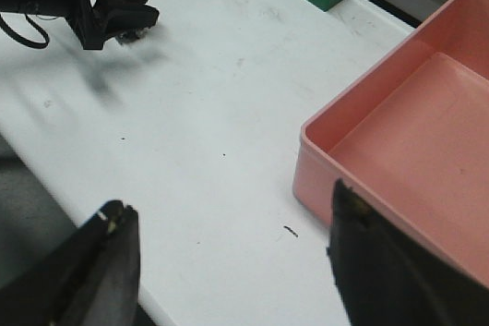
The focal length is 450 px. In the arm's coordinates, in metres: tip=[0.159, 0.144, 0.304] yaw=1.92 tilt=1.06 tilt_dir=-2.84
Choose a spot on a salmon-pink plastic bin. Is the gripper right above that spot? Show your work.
Salmon-pink plastic bin: pixel (422, 135)
Spot straight below the gripper: below the picture
Offset right in the picture ≈ 0.235 m
Offset up in the picture ≈ 0.245 m
Picture right, in the arm's axes = (cos(yaw), sin(yaw)) = (cos(1.92), sin(1.92)) = (-0.342, 0.940)
Picture up, in the arm's axes = (-sin(yaw), cos(yaw)) = (-0.940, -0.342)
Move = offset right × picture right + offset up × picture up = 0.235 × (-0.342, 0.940) + 0.245 × (-0.940, -0.342) = (-0.311, 0.137) m
Goal = tip + move = (0.159, 0.144) + (-0.311, 0.137) = (-0.152, 0.281) m
Length of the move = √((-0.311)² + 0.137²) = 0.340 m
Lined up (within 0.02 m)? 0.340 ≥ 0.02, so no
